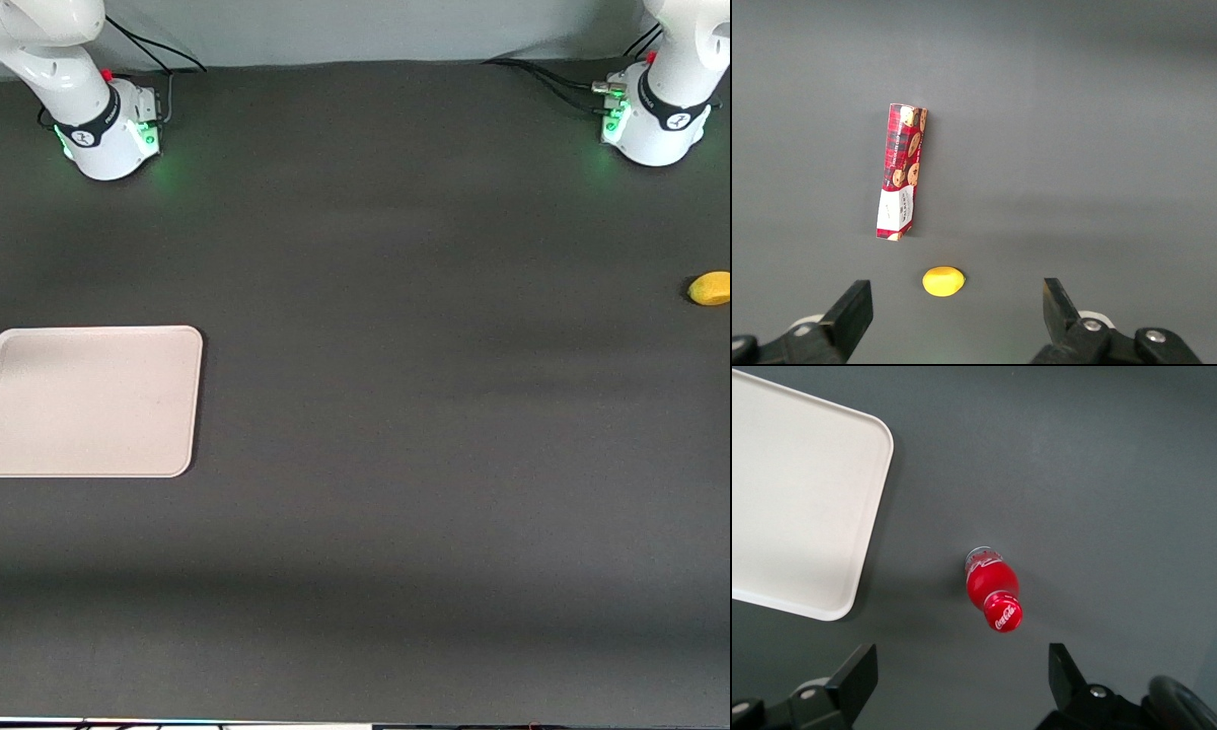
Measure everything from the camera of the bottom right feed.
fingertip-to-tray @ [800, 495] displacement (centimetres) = left: 21 / up: 9 / forward: 21
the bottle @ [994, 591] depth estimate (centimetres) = 23
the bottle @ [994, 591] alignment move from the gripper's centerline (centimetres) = right: 2 / up: 1
